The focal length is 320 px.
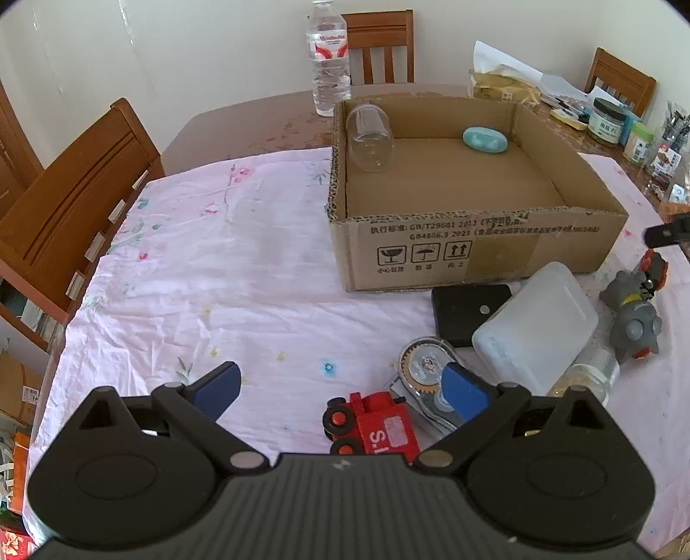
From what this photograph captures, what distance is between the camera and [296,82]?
1.109 m

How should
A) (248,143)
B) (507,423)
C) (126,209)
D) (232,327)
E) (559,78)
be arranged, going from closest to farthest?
(507,423), (232,327), (126,209), (248,143), (559,78)

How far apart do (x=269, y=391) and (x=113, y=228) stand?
14.16 inches

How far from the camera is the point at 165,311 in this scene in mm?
265

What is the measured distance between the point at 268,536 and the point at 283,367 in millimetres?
191

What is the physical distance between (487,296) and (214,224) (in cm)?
28.4

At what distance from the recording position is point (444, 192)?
1.018 ft

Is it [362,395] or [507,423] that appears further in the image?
[362,395]

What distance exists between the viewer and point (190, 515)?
0.132 feet

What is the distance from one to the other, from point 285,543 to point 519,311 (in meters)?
0.186

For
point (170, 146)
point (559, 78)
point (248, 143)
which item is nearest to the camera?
point (248, 143)

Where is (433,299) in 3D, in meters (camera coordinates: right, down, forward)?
(0.072, 0.008, 0.242)

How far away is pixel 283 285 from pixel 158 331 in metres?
0.122

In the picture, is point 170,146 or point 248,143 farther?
point 170,146

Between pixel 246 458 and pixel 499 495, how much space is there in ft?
0.169

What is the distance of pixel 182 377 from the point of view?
222mm

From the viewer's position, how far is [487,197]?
299 millimetres

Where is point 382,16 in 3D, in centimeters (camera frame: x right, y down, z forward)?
(15.3, -99.9, 85.1)

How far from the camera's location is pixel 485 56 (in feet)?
1.341

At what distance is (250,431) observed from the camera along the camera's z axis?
198 mm

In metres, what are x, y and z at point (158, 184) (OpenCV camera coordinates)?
(-0.278, -0.160, 0.416)

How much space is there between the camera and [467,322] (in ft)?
0.731
